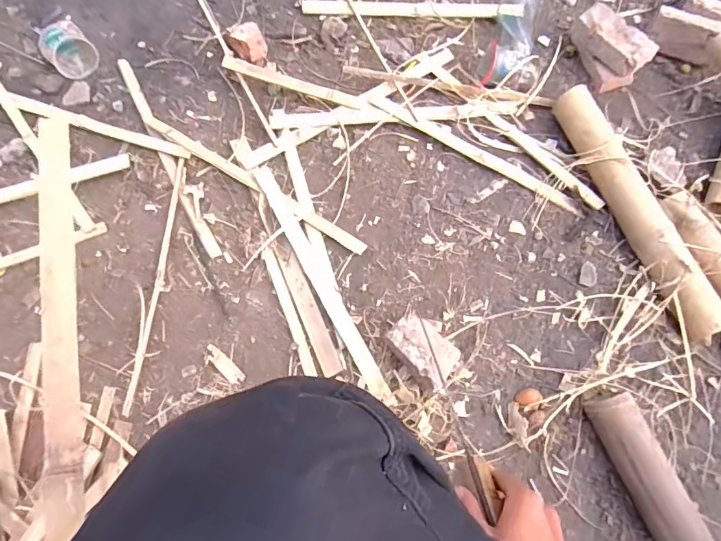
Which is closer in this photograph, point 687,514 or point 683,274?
point 687,514

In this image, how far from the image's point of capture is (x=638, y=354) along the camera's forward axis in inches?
33.54

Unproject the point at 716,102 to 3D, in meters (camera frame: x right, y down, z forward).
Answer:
(0.807, -0.379, 1.056)

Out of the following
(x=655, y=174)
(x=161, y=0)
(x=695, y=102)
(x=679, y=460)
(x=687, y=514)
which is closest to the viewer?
(x=687, y=514)

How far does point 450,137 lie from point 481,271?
12.05 inches

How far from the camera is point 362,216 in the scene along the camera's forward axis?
961mm

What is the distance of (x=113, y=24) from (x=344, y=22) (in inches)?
22.72

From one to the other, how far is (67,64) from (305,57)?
0.553 meters

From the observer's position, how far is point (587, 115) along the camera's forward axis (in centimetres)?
98.5

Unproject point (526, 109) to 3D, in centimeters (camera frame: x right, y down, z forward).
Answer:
(37.1, -35.9, 104.2)

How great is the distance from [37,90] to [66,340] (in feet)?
3.058

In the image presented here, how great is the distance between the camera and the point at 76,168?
3.235 ft

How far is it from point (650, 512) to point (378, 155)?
803 mm

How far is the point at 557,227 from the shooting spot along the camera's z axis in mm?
945

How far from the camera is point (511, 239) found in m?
0.941

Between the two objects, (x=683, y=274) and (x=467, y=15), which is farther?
(x=467, y=15)

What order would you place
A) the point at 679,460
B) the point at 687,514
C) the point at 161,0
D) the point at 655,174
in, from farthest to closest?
1. the point at 161,0
2. the point at 655,174
3. the point at 679,460
4. the point at 687,514

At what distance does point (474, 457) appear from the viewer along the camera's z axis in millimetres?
472

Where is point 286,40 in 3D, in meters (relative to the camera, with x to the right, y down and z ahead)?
(-0.176, -0.550, 1.123)

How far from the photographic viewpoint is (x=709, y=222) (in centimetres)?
89.1

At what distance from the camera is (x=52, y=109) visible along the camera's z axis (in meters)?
1.059

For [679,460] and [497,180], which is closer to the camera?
[679,460]

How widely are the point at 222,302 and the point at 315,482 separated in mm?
799
